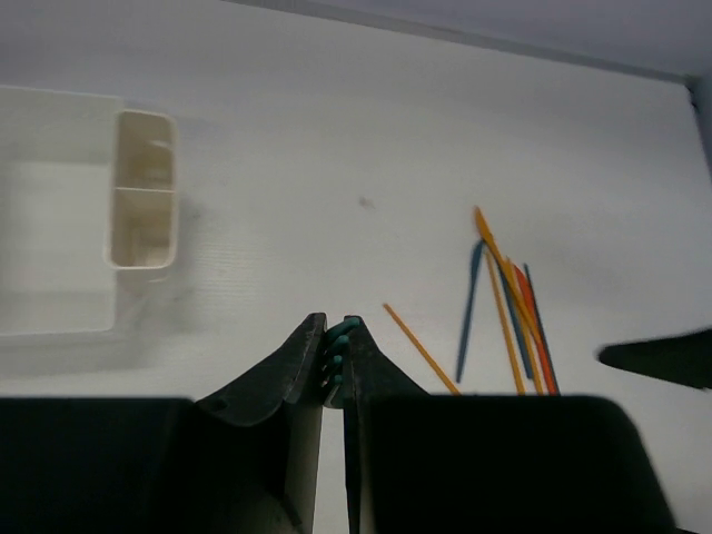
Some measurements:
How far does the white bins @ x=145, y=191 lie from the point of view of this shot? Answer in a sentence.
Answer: The camera's distance to the white bins @ x=145, y=191 comes out to 0.325 m.
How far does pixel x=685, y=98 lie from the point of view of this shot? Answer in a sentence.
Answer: The camera's distance to pixel x=685, y=98 comes out to 0.752 m.
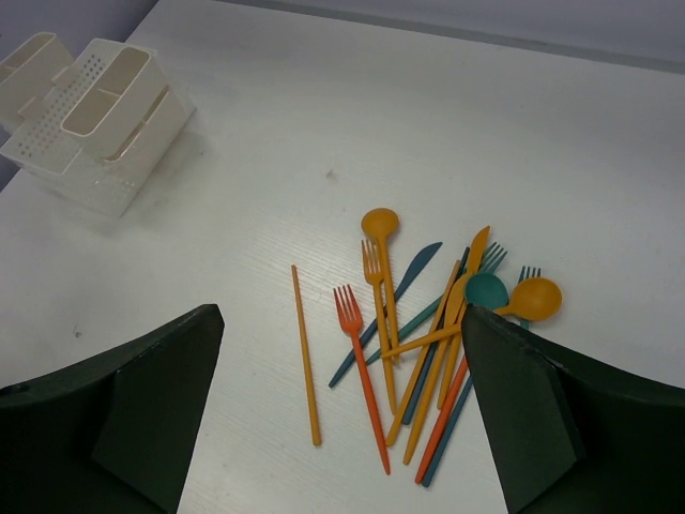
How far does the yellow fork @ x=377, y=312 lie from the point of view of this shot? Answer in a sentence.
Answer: The camera's distance to the yellow fork @ x=377, y=312 comes out to 0.420 m.
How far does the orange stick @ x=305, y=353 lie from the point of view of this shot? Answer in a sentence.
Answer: The camera's distance to the orange stick @ x=305, y=353 comes out to 0.424 m.
